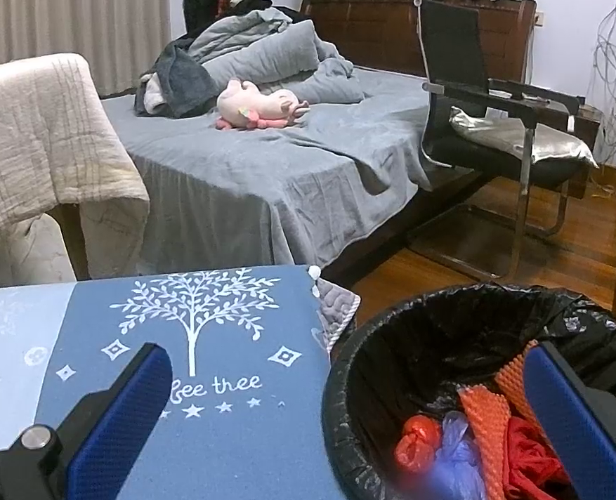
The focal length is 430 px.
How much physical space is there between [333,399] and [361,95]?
1641mm

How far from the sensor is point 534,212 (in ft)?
6.117

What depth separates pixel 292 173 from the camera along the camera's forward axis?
1.058 metres

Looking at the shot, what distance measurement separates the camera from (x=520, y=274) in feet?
4.723

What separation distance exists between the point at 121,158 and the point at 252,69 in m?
1.140

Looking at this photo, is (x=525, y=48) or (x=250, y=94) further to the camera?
(x=525, y=48)

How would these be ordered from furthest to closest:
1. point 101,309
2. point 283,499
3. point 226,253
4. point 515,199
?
point 515,199, point 226,253, point 101,309, point 283,499

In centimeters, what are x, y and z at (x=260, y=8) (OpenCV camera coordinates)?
(-23.5, -109.2, 174.1)

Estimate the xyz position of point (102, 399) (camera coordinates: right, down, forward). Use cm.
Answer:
(-4.7, 3.4, 8.6)

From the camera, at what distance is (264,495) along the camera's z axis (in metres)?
0.294

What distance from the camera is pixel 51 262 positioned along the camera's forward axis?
1551mm

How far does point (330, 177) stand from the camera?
1.126m

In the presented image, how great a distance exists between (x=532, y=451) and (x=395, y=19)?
2.872 m

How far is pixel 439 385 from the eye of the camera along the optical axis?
0.517 meters

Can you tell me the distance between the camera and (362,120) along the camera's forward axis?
4.856 ft

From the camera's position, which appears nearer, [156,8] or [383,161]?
[383,161]

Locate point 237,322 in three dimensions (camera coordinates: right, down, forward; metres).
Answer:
(-0.080, 0.082, 0.483)

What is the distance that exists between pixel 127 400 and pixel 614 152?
2.803 m

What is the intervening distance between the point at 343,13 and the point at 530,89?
1.859 m

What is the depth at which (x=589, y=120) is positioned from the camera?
196.9cm

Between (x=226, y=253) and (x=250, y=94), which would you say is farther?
(x=250, y=94)

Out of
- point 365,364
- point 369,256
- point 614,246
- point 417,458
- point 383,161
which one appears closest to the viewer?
point 417,458

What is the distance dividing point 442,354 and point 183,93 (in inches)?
61.75
